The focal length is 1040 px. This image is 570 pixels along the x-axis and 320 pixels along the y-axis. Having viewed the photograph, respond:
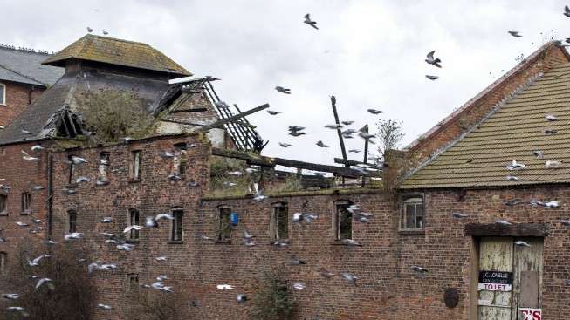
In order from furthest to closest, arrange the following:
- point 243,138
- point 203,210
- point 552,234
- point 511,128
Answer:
point 243,138 → point 203,210 → point 511,128 → point 552,234

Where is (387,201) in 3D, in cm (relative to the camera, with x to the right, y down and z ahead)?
(228, 93, 2315)

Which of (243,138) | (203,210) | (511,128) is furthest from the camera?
(243,138)

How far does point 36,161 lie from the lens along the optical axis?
3530 centimetres

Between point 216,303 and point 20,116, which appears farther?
point 20,116

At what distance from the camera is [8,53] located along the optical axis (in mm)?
52532

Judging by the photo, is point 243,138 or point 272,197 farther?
point 243,138

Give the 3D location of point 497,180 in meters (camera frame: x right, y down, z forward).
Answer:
(4.37, 0.41, 21.36)

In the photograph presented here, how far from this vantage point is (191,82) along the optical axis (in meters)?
40.4

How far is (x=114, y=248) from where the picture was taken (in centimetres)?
3139

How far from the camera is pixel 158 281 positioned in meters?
28.4

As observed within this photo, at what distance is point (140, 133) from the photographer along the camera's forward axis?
108 ft

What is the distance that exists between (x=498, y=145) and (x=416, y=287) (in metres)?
3.70

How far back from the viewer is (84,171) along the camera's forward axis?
33.2 meters

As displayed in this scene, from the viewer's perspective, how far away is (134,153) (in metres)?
31.3

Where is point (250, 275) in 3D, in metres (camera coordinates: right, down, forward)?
(-0.89, 2.97, 26.47)

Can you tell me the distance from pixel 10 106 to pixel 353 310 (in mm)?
29198

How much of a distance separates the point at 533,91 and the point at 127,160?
12.4 metres

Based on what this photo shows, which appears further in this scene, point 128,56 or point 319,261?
point 128,56

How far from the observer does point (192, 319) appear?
28.2m

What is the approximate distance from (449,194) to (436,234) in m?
0.91

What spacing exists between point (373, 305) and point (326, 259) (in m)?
1.82

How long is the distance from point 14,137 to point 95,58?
427 cm
